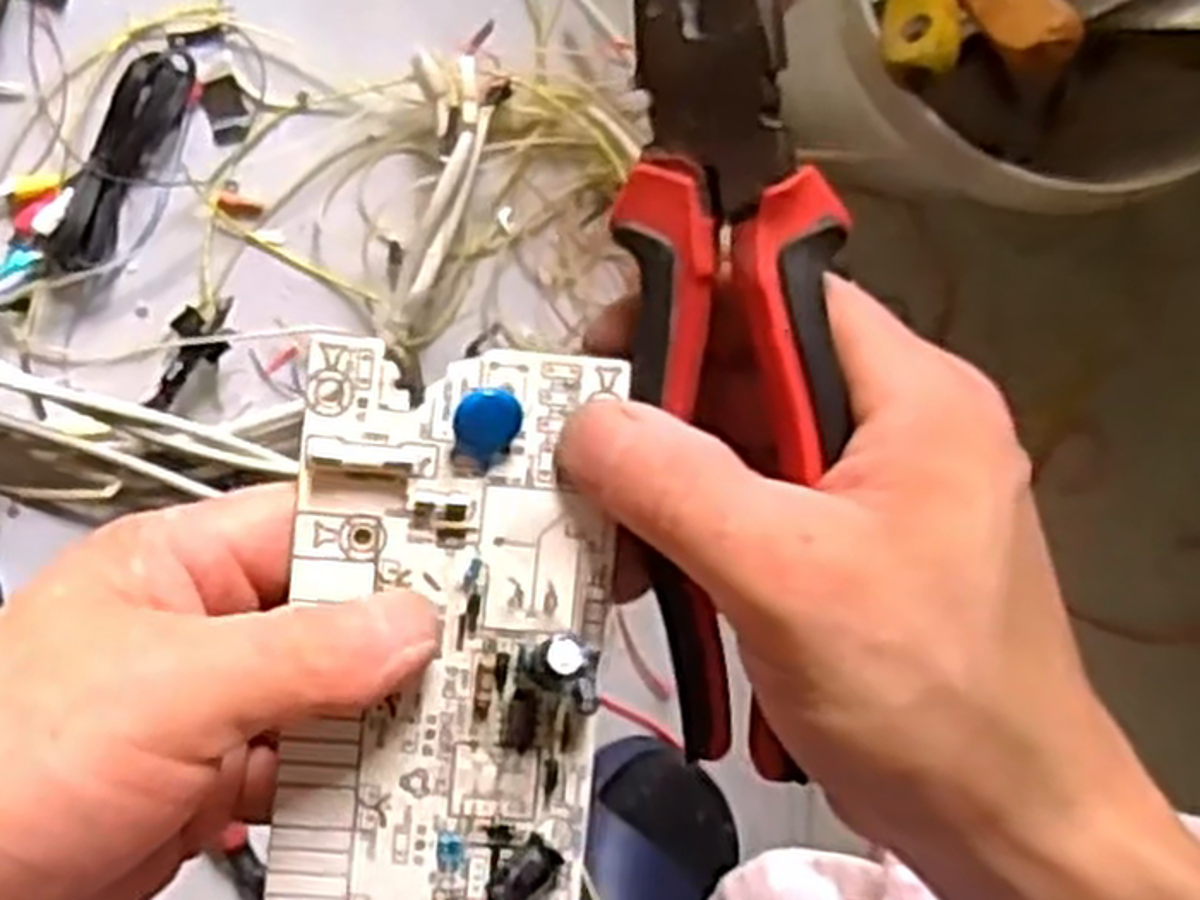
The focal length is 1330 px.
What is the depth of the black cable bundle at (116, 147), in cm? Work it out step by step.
Opposite edges: (176, 45), (71, 274)
Actual size ~ 12.7 cm
Apparent size = sqrt((176 - 71)**2 + (274 - 45)**2) = 252 px
Depth = focal length * actual size / apparent size = 1330 * 12.7 / 252 = 67.0 cm
